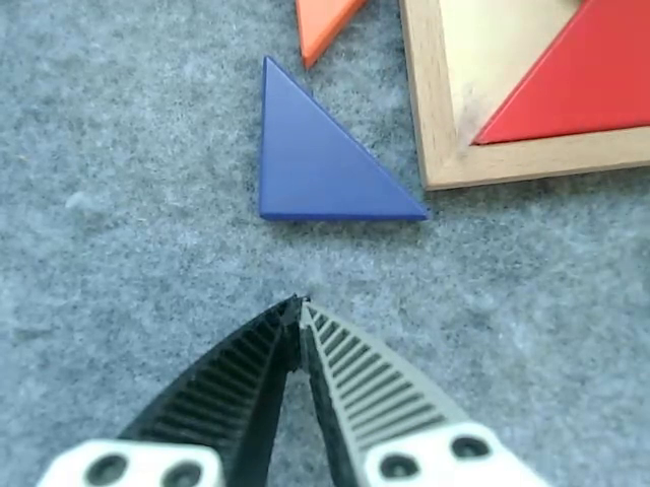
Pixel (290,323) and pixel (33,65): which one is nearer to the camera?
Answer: pixel (290,323)
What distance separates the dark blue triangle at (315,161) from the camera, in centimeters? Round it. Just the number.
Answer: 13
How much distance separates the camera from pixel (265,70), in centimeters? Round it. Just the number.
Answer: 13
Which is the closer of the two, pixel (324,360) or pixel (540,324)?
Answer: pixel (324,360)
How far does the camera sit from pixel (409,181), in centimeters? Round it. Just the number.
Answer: 14
